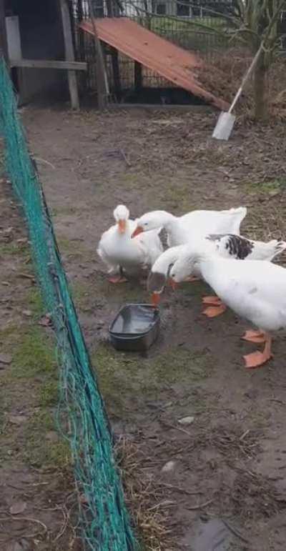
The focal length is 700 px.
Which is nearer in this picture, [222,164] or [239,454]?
[239,454]

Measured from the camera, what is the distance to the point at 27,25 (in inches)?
439

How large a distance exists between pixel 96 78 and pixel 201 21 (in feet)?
14.4

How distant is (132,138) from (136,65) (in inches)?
102

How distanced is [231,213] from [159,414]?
2052 millimetres

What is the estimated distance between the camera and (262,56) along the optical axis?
8.85 metres

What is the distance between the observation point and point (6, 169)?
7816mm

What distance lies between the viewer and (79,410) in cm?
259

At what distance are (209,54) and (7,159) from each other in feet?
17.3

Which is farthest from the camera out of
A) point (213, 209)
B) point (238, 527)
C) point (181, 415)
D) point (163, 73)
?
point (163, 73)

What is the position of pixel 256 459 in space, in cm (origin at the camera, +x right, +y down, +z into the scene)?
(55, 90, 341)

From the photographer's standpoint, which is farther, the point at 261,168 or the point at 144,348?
the point at 261,168

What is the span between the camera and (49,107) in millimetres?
10523

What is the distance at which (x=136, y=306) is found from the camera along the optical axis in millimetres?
4695

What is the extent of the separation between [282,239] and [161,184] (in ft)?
5.88

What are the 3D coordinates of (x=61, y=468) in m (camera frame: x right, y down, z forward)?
(-0.39, 0.92, 3.35)

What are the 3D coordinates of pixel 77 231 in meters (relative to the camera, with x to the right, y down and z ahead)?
(-0.58, -0.39, 6.20)

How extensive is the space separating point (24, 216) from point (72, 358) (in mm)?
4118

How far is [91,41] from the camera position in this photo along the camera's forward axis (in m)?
11.2

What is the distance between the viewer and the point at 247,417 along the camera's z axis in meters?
3.74

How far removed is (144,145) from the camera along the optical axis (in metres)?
8.55

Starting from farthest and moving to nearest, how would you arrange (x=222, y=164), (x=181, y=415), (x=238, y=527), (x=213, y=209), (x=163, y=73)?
(x=163, y=73), (x=222, y=164), (x=213, y=209), (x=181, y=415), (x=238, y=527)

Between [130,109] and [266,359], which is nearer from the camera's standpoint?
[266,359]
